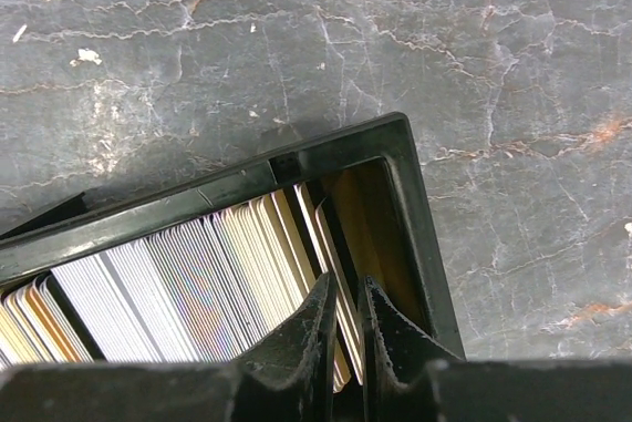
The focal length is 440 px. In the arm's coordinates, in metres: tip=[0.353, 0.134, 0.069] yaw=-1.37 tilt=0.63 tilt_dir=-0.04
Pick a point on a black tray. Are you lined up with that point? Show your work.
Black tray: pixel (410, 211)
Spot straight below the gripper: (336, 263)
Offset right in the picture ~ 0.021 m
Offset up in the picture ~ 0.025 m
Picture right, in the arm's axes = (cos(yaw), sin(yaw)) = (cos(-1.37), sin(-1.37)) = (0.199, -0.980)
Picture up, in the arm's axes = (-sin(yaw), cos(yaw)) = (0.980, 0.199)
Move = offset right * picture right + offset up * picture up = 0.021 * (0.199, -0.980) + 0.025 * (0.980, 0.199) = (0.029, -0.016) m
New position = tip + move = (0.353, 0.134) + (0.029, -0.016) = (0.382, 0.118) m
Length of the move = sqrt(0.029**2 + (-0.016)**2) = 0.033 m
Lined up (within 0.02 m)? 0.033 >= 0.02, so no
